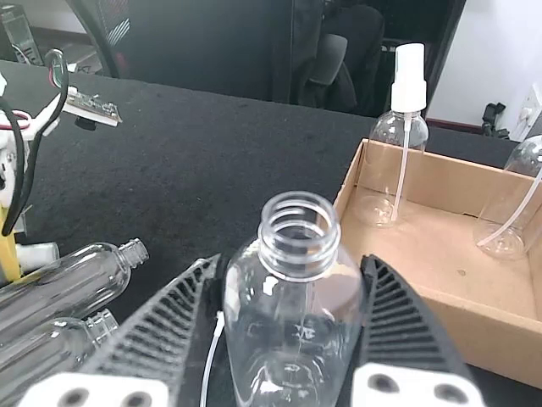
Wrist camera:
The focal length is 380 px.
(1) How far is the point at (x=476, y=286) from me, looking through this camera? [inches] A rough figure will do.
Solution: About 11 inches.
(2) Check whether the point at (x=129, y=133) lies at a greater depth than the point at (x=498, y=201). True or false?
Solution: true
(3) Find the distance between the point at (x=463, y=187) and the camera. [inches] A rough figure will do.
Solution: Estimated at 13 inches.
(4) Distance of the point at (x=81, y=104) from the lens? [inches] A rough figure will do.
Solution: Roughly 10 inches.
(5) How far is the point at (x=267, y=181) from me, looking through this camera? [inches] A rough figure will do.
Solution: 14 inches.
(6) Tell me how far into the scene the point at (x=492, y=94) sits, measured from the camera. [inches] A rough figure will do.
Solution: The depth is 51 inches.
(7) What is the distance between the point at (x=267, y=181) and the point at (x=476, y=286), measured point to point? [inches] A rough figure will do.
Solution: My estimate is 7 inches.
